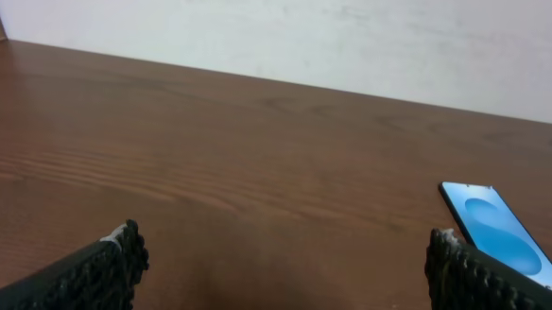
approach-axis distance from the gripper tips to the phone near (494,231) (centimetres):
18.3
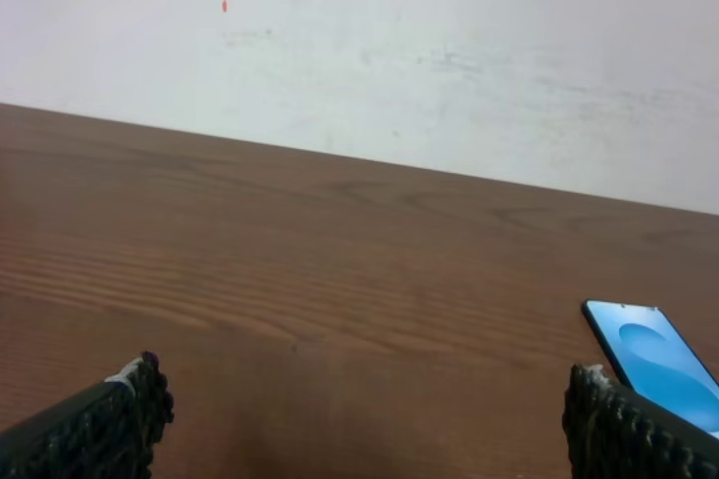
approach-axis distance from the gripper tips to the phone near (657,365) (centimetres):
18.6
